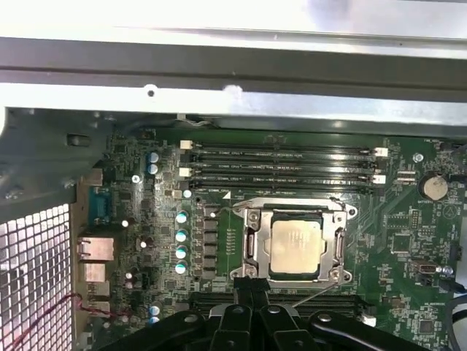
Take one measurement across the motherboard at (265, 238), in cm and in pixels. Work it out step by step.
True size ≈ 28.7 cm
Edge pixels: (113, 238), (458, 238)
Apparent size = 458 - 113 = 345 px
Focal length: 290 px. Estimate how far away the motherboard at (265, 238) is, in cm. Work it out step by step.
Distance from the camera = focal length * true size / apparent size = 290 * 28.7 / 345 = 24.1 cm
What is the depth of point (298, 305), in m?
0.238
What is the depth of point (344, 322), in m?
0.106
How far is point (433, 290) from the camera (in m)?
0.250
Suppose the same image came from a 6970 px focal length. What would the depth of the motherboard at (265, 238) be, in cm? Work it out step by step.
Distance from the camera = focal length * true size / apparent size = 6970 * 28.7 / 345 = 579.8 cm
